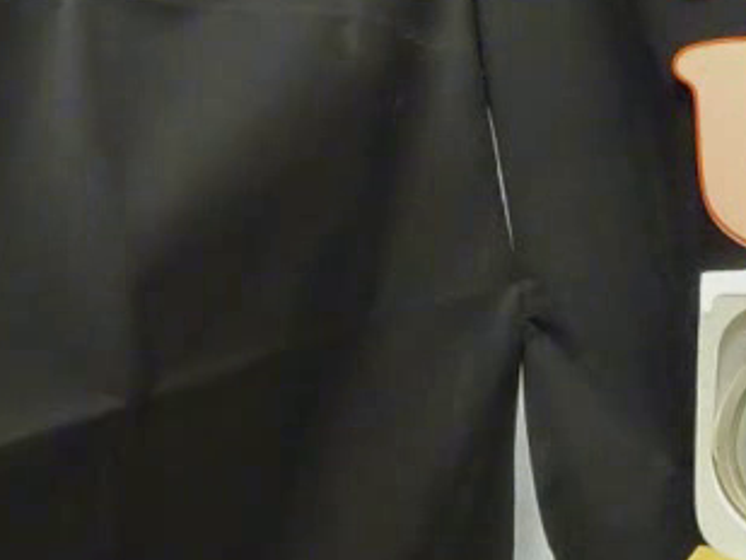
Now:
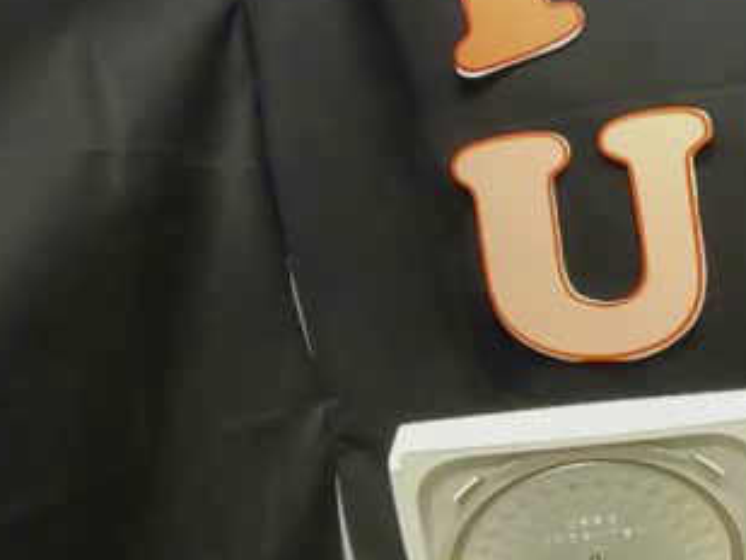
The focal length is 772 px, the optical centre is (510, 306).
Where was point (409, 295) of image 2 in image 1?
[612, 185]
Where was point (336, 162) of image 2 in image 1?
[553, 57]
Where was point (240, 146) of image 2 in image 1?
[458, 33]
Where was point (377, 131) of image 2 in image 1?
[592, 27]
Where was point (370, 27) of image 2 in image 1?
out of view
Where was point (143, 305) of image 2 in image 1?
[369, 174]
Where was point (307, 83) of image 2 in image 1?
out of view
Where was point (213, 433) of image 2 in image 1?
[421, 308]
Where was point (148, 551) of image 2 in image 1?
[350, 419]
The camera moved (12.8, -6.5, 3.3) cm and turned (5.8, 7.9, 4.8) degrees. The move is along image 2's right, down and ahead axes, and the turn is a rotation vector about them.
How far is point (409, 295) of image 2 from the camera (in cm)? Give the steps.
Match in image 1: (612, 185)
Lens distortion: too large to triangulate
Depth by eye ≈ 104.1 cm
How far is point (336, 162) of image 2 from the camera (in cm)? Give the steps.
Match in image 1: (553, 57)
Lens distortion: too large to triangulate
Depth by eye ≈ 104.5 cm
